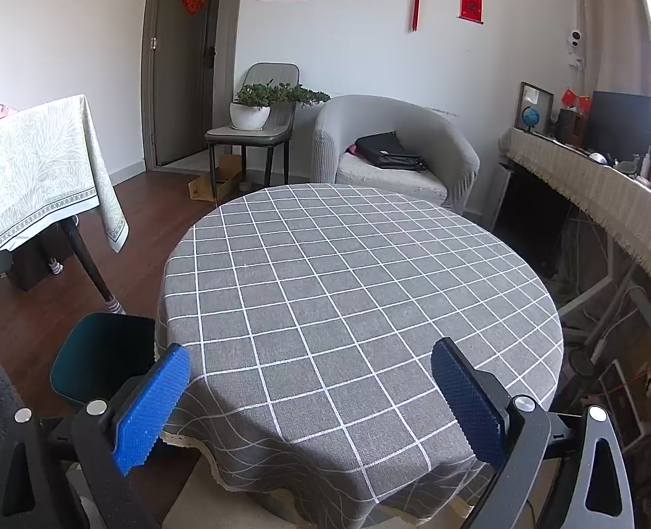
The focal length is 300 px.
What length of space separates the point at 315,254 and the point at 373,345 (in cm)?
14.1

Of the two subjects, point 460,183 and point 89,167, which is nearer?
point 89,167

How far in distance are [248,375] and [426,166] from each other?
4.605 feet

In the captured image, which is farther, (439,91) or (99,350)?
(439,91)

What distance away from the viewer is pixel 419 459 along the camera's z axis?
15.9 cm

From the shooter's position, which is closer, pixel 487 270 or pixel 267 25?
pixel 487 270

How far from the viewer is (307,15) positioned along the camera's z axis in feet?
4.34

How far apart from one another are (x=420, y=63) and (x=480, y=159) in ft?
2.18

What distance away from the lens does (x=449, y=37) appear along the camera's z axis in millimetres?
1230

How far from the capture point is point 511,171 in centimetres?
131.8

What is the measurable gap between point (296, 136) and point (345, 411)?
179.2 centimetres

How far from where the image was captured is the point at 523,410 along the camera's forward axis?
0.205ft

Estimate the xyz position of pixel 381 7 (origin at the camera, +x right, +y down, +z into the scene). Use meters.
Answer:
(0.342, -1.447, 1.219)

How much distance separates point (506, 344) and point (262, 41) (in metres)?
1.97

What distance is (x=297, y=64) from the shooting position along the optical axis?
151.2cm

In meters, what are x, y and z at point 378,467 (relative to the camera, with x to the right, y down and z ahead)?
(0.035, 0.128, 0.157)

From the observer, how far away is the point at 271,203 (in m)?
0.45

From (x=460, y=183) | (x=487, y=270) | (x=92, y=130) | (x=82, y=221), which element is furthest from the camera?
(x=82, y=221)

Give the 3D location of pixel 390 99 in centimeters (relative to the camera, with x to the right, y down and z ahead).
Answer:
(38.0, -92.4, 148.8)

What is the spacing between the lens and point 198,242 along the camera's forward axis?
340 millimetres

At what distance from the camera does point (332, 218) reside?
43.5 centimetres

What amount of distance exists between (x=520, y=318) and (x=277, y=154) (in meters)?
1.81

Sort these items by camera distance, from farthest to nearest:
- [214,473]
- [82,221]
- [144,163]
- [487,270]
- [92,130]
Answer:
[144,163] > [82,221] > [92,130] > [487,270] > [214,473]
